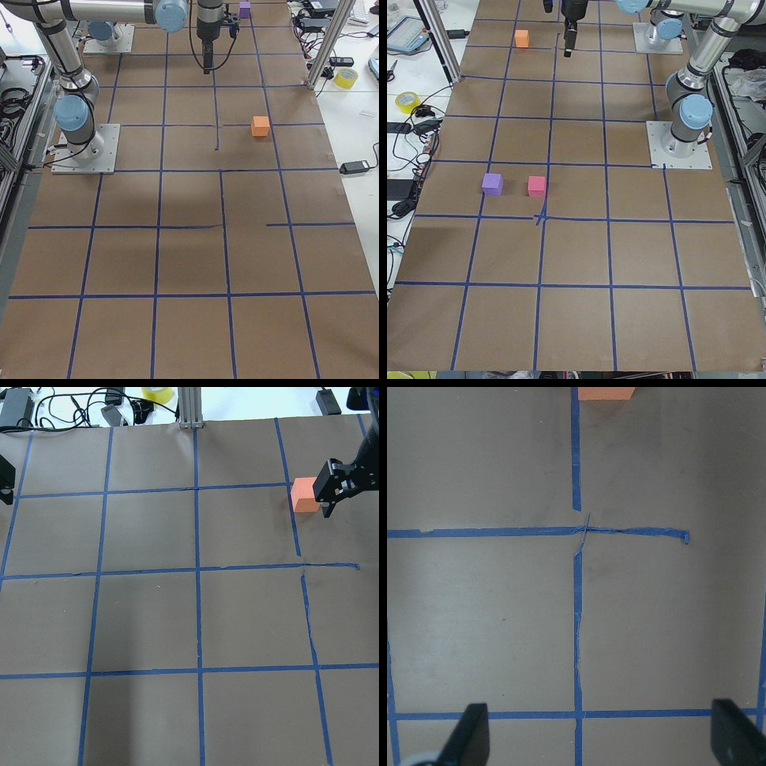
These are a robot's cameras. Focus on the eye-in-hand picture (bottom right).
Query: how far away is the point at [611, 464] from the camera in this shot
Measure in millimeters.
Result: 431mm
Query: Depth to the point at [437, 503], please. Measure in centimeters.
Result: 43.4cm
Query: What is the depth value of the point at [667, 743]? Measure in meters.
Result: 0.485m
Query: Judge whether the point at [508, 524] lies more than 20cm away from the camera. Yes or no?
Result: Yes
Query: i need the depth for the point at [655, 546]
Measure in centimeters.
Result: 44.6cm
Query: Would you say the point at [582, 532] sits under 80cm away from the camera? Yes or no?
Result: Yes
